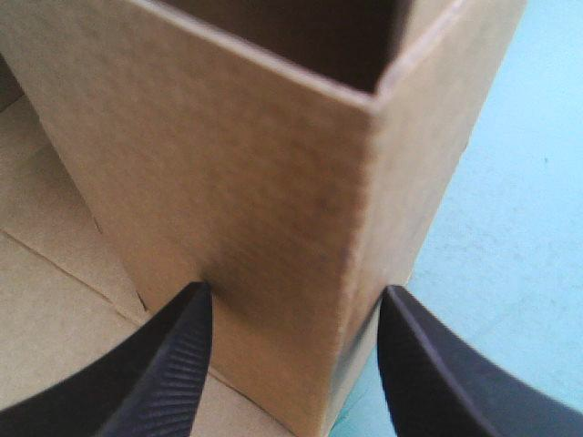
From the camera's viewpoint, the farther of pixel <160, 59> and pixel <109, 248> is pixel <109, 248>.
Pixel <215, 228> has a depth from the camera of 10cm.
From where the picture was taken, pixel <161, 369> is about 8cm away.
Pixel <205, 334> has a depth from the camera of 11cm.
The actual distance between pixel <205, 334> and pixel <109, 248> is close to 16cm.
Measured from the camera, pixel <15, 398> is 21cm away.
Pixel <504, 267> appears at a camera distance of 23cm.
